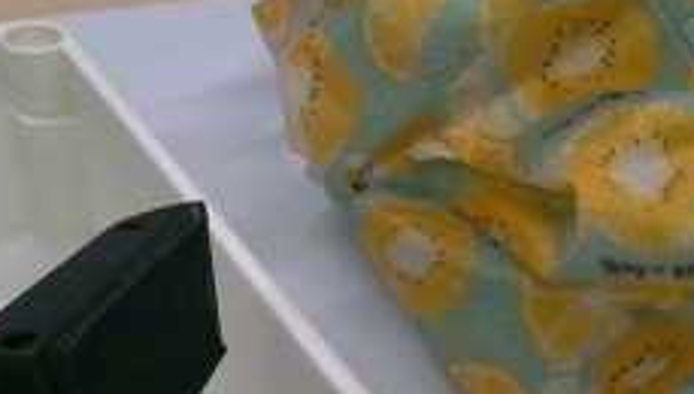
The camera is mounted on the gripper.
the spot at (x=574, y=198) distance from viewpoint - 168 millimetres
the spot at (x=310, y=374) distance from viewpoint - 139 millimetres
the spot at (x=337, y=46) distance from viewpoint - 205 millimetres
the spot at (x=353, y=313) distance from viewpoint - 252 millimetres
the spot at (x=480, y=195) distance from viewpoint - 194 millimetres
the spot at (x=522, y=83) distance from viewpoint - 192 millimetres
